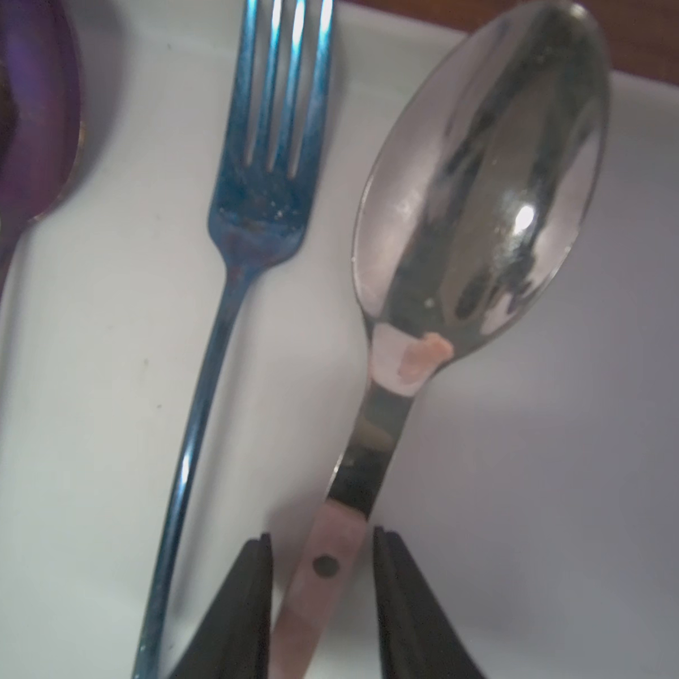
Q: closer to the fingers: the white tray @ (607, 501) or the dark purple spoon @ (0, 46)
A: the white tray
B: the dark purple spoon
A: A
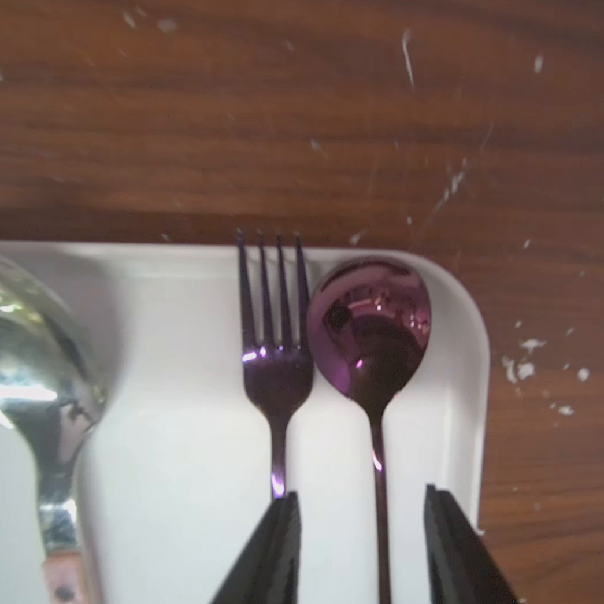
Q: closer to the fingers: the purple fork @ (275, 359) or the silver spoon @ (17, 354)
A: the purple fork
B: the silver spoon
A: A
